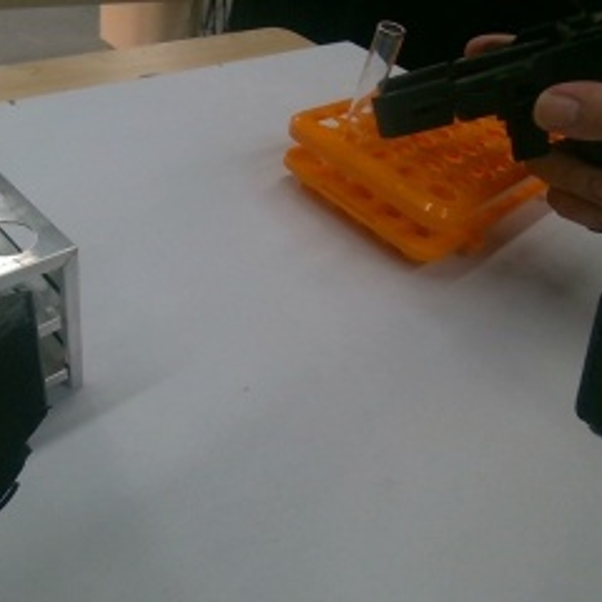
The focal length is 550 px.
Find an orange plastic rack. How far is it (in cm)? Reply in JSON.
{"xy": [427, 184], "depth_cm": 31.1}
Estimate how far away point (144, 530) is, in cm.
19.2
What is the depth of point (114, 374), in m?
0.238
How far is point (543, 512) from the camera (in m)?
0.227
